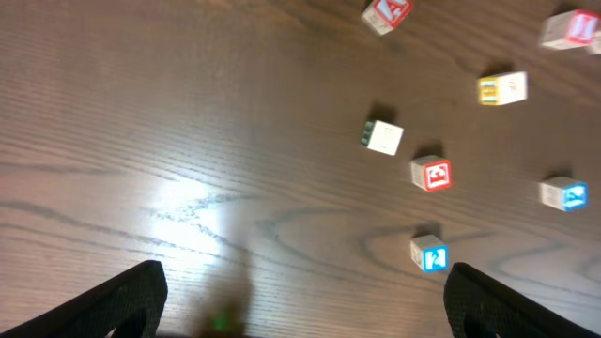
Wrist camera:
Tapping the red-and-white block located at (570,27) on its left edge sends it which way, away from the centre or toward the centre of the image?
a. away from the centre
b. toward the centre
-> a.
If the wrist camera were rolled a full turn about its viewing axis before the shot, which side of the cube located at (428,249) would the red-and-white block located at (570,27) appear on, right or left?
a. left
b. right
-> b.
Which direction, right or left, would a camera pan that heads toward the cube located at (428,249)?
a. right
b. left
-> a.
